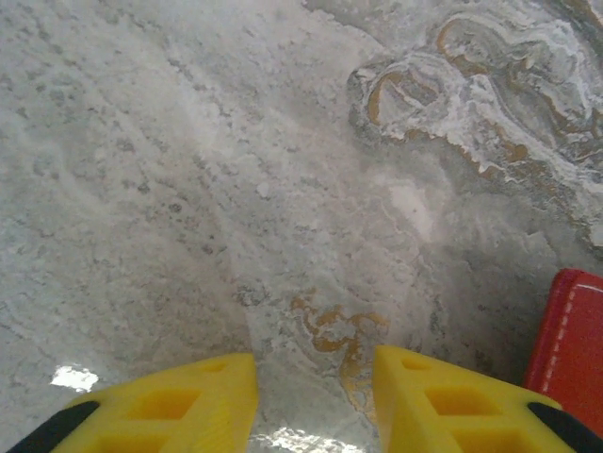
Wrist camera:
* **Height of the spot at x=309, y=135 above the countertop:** 0.0 cm
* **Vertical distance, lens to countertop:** 9.1 cm
